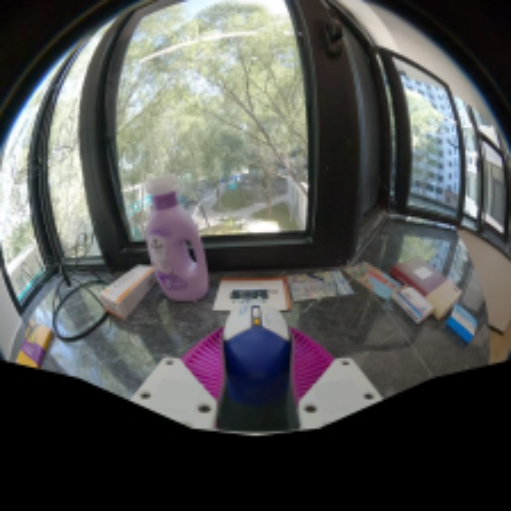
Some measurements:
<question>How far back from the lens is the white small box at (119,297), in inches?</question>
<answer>I'd estimate 14.0 in.</answer>
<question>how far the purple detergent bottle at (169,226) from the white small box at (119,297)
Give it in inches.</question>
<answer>Roughly 7.9 in in a straight line.</answer>
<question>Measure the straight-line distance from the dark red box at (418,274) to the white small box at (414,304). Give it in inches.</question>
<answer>Around 5.0 in.</answer>
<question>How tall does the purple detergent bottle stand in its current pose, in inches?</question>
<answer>It stands 10.2 in high.</answer>
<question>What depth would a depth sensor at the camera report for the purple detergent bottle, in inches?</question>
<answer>Roughly 13.7 in from the viewpoint.</answer>
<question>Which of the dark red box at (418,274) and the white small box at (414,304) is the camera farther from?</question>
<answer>The dark red box is the more distant one.</answer>
